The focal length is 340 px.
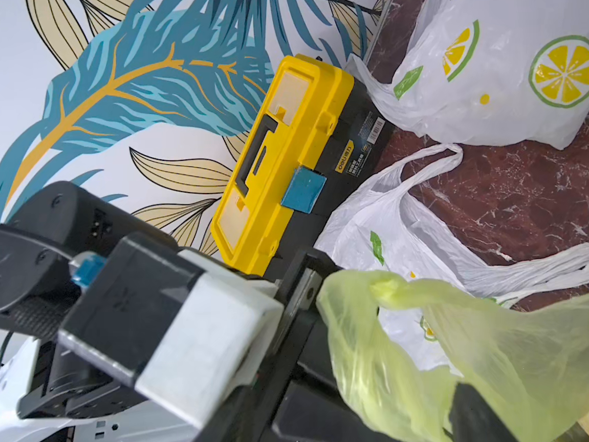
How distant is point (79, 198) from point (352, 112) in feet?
1.409

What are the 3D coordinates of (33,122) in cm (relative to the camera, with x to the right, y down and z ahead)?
(-37.5, -13.7, 57.0)

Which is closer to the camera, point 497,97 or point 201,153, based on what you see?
point 497,97

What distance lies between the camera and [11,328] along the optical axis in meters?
0.183

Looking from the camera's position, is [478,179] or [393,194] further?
[393,194]

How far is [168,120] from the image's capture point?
0.648 metres

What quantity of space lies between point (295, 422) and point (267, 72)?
65.6 centimetres

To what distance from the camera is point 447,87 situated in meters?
0.403

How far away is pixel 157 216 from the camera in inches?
27.71

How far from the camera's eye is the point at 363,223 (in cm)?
56.1

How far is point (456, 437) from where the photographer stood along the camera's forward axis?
89 mm

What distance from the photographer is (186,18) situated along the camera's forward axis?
602mm

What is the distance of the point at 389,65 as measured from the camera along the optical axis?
63.6 cm

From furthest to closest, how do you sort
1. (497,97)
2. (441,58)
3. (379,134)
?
(379,134)
(441,58)
(497,97)

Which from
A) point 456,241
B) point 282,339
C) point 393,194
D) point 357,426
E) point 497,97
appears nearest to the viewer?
point 357,426

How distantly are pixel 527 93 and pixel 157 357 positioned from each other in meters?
0.404

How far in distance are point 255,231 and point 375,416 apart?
46.0cm

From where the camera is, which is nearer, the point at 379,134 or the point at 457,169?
the point at 457,169

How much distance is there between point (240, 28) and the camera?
0.644 metres

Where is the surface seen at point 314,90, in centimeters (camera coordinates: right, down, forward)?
(3.2, -17.7, 49.7)

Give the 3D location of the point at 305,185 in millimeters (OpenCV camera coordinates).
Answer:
(21, -53, 550)

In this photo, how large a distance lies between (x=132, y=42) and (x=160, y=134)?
0.139 m

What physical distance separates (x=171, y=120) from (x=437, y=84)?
0.462 meters
